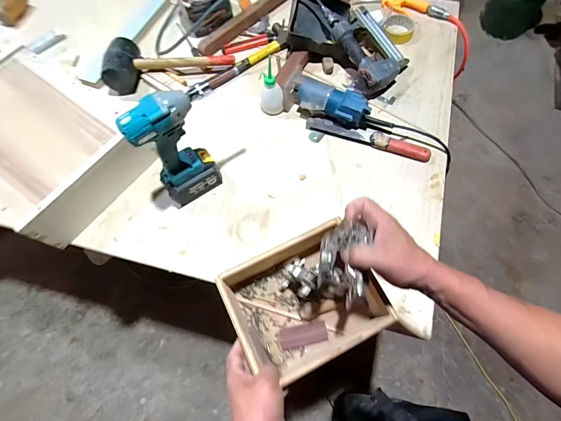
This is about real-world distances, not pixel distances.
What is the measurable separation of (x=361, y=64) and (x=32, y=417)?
179.3cm

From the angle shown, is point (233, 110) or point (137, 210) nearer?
point (137, 210)

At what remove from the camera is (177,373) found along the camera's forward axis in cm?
134.0

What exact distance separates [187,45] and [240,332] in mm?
911

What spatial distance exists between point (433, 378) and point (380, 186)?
1.002m

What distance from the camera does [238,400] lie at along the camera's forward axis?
37.4 centimetres

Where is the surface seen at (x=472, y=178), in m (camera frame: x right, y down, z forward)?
(0.982, -0.165, 1.566)

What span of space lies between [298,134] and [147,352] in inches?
45.65

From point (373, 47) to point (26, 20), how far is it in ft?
4.006

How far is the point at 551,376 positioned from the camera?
1.025 ft

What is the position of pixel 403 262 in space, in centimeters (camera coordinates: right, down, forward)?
(14.5, 6.1, 36.4)

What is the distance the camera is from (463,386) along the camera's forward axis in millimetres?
1261

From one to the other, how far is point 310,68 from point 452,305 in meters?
0.768

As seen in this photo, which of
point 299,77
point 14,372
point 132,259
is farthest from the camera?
point 14,372

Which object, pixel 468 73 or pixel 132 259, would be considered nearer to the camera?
pixel 132 259

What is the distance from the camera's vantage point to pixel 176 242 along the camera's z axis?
71.8cm

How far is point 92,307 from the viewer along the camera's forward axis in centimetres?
146.3

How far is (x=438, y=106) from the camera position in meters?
0.822

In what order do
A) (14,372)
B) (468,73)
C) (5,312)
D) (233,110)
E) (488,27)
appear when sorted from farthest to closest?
(488,27), (468,73), (5,312), (14,372), (233,110)

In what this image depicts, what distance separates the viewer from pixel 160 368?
53.53 inches

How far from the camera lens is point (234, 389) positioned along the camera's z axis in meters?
0.393

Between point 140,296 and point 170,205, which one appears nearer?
point 170,205

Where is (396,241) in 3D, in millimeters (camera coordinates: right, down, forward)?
(142, 37, 378)
